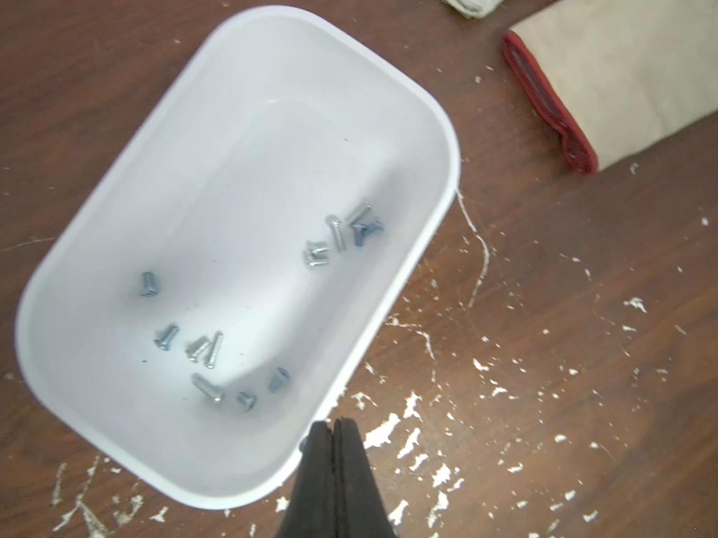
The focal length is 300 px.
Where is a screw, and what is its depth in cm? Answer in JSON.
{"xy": [212, 390], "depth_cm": 21.0}
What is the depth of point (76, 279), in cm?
17.6
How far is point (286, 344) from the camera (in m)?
0.22
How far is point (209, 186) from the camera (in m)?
0.23
